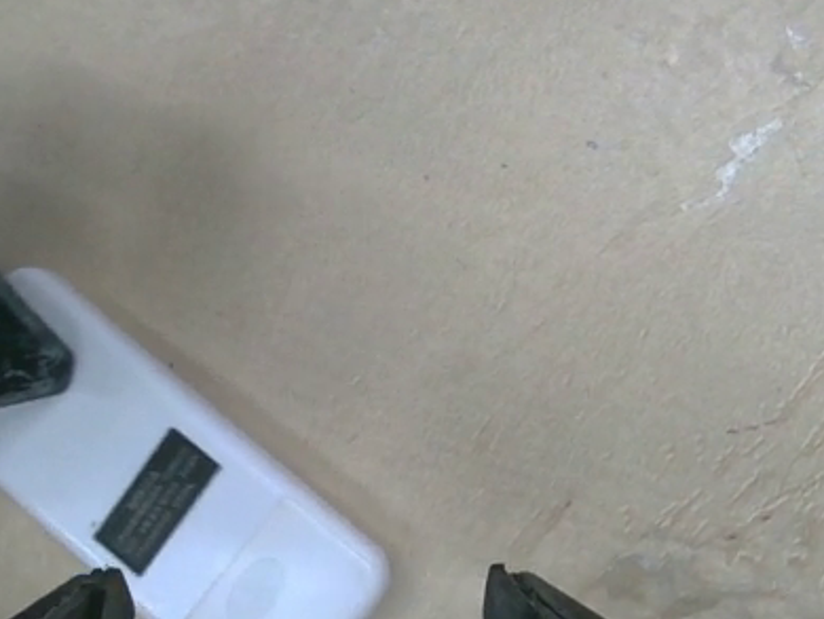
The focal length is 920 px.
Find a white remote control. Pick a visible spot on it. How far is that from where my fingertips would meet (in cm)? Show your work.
Where the fingertips would meet: pixel (305, 579), depth ≈ 14.8 cm
White remote control: pixel (123, 461), depth ≈ 23.9 cm
Ahead = object depth - fingertip depth = 23.9 - 14.8 = 9.1 cm
Right of the fingertips ≈ -4.9 cm
Down from the fingertips ≈ -1.4 cm
Distance = √(ahead² + right² + down²) = √(9.1² + (-4.9)² + (-1.4)²) = 10.4 cm
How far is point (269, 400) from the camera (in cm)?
24.9
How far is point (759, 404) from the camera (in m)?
0.223
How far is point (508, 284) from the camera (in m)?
0.235
